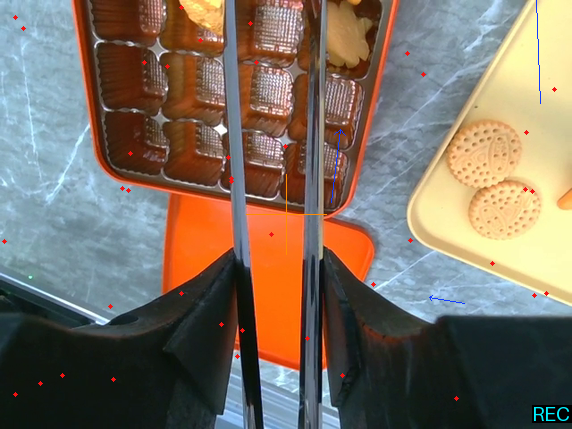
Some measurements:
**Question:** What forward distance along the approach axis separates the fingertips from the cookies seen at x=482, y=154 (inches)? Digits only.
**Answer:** 4.2

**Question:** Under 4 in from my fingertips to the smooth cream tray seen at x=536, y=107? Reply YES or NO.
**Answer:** NO.

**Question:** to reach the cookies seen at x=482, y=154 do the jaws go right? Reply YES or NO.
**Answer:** YES.

